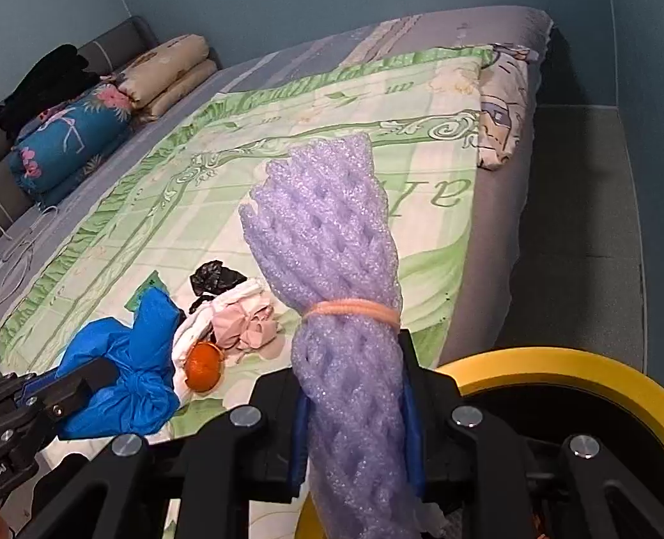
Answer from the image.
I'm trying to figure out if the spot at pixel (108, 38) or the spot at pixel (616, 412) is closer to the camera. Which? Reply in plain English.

Should be the spot at pixel (616, 412).

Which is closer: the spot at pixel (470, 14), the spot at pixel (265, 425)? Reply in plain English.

The spot at pixel (265, 425), it seems.

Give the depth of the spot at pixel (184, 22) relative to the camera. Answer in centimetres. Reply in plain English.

Looks like 194.1 centimetres.

